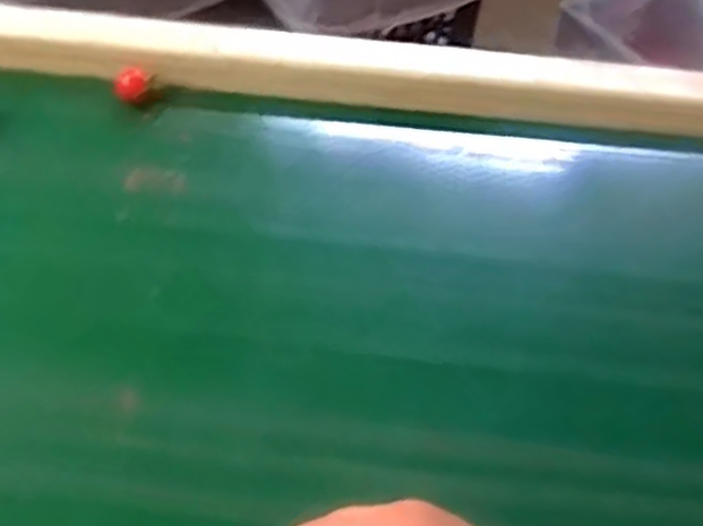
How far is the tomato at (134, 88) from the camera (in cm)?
61.2
